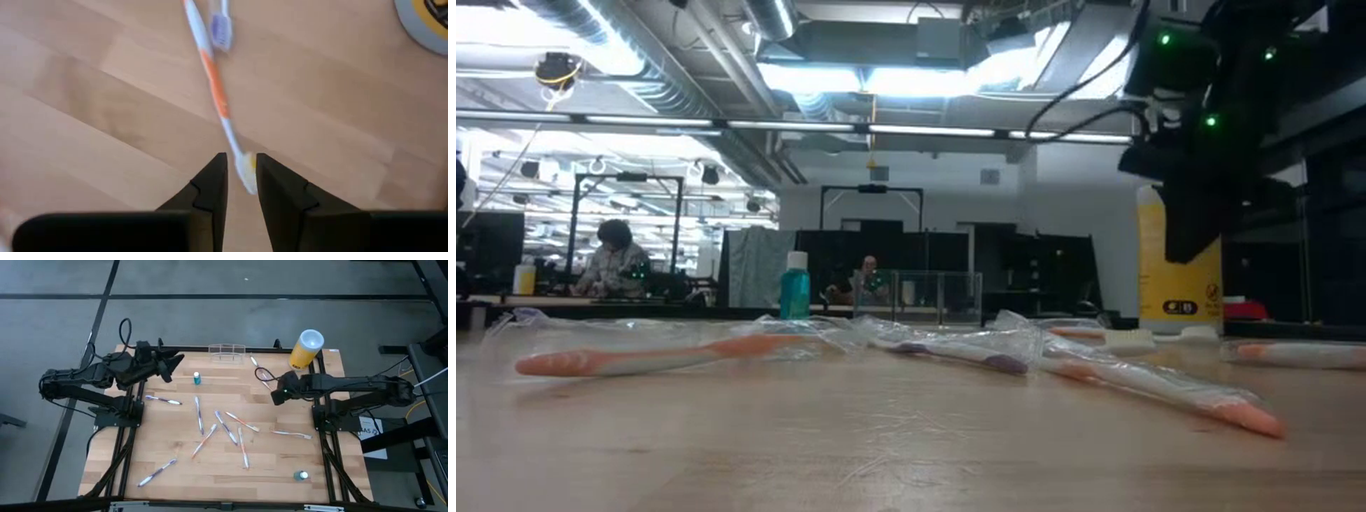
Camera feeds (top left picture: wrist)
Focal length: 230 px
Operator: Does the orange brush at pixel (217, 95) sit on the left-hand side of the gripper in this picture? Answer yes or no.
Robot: yes
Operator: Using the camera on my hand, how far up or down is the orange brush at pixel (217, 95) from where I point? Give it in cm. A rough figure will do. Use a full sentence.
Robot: For the arm to point straight at the orange brush at pixel (217, 95), its up/down shift in the gripper's own frame is 1 centimetre up.
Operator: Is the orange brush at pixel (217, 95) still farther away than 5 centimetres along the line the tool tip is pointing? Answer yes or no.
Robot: yes
